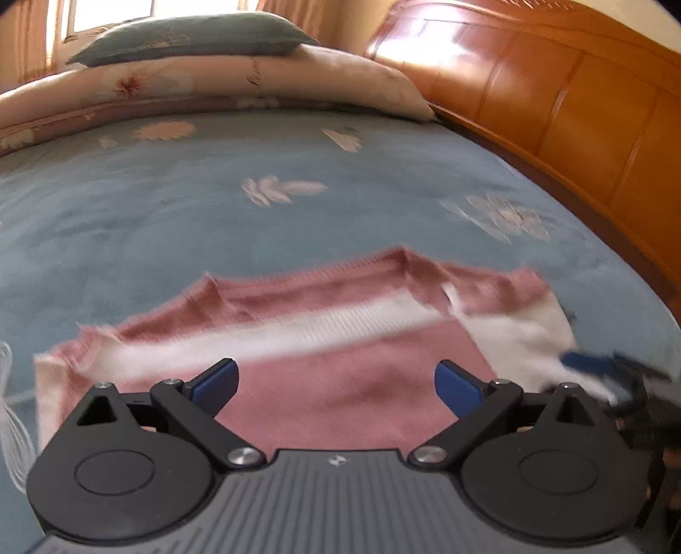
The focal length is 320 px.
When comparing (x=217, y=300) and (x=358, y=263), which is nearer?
(x=217, y=300)

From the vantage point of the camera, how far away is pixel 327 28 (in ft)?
5.50

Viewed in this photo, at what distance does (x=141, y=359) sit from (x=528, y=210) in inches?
25.37

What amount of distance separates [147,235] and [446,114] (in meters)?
1.01

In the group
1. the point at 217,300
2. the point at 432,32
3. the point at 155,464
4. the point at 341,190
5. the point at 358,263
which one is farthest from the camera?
the point at 432,32

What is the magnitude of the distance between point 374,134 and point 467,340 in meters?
0.59

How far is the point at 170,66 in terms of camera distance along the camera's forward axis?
0.52 m

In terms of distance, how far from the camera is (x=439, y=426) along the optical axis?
0.544 ft

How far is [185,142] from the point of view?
1.581 feet

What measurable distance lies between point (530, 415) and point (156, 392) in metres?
0.12

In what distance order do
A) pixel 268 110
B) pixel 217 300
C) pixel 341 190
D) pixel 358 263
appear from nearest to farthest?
1. pixel 217 300
2. pixel 358 263
3. pixel 341 190
4. pixel 268 110

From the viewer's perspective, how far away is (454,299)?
262 millimetres

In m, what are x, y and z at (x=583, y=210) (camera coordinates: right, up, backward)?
(0.598, 0.168, -0.575)

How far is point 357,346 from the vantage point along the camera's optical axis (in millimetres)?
213

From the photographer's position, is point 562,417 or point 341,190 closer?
point 562,417

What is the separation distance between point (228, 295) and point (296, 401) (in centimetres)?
10.4

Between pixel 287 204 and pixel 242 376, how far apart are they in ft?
0.78

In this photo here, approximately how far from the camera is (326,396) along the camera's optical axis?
17.8 centimetres

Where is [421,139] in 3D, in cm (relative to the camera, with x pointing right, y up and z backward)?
(21.2, 35.3, -72.0)

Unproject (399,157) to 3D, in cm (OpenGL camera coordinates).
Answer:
(12.2, 23.9, -57.5)

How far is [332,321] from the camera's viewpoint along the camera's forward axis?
0.23 meters

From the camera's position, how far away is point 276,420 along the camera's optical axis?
161mm
